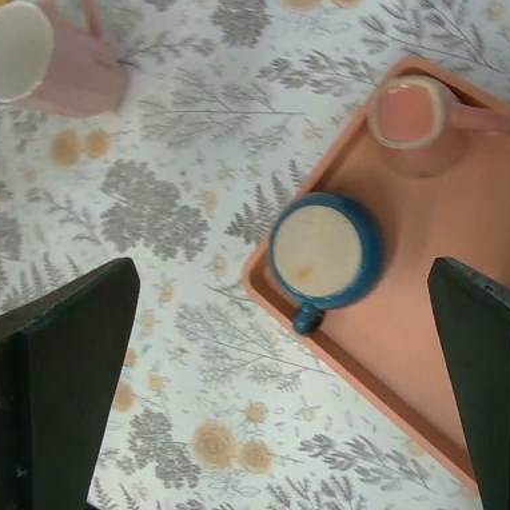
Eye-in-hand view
Pick true or false: in the wrist camera view, the gripper is to the right of the blue mug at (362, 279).
A: true
B: false
Answer: B
If the gripper moved a little to the right in this view, would it get closer to the blue mug?
A: no
B: yes
Answer: B
